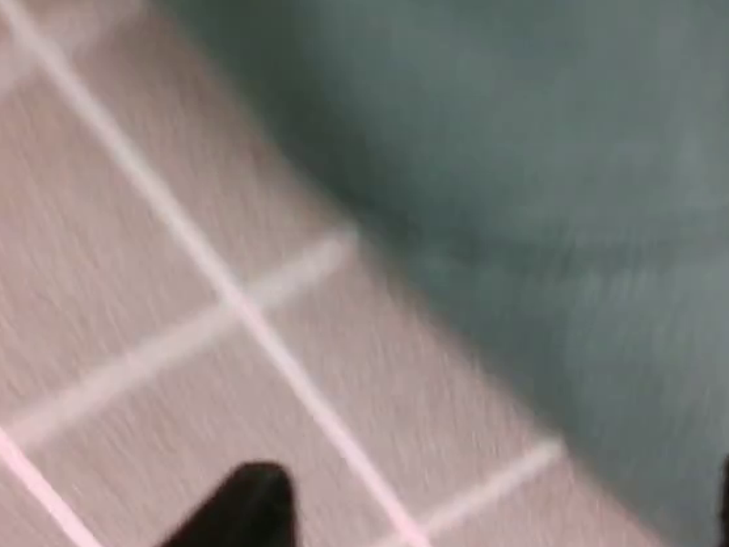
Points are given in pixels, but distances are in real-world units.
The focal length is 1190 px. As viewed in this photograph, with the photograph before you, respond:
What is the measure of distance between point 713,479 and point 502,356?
43 mm

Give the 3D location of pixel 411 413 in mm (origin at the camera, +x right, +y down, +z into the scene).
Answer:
(8, 23, 196)

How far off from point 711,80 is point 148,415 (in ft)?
0.334

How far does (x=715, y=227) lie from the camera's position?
0.593ft

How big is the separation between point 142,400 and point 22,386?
1.8cm

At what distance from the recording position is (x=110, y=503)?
19.6 cm

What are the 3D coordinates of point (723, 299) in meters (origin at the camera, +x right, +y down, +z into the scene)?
(0.057, 0.004, 0.184)

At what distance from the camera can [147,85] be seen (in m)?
0.176

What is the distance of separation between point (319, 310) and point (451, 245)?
0.081 feet

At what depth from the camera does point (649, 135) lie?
176 mm

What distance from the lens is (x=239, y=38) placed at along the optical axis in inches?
6.67

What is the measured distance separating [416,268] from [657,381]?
0.142 ft

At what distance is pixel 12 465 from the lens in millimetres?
193

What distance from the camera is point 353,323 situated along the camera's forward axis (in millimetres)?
190

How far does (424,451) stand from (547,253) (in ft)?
0.137

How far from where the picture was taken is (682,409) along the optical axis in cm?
18.9

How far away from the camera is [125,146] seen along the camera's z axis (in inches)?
7.05

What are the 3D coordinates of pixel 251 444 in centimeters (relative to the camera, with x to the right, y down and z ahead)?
(-1.8, 2.7, 19.5)
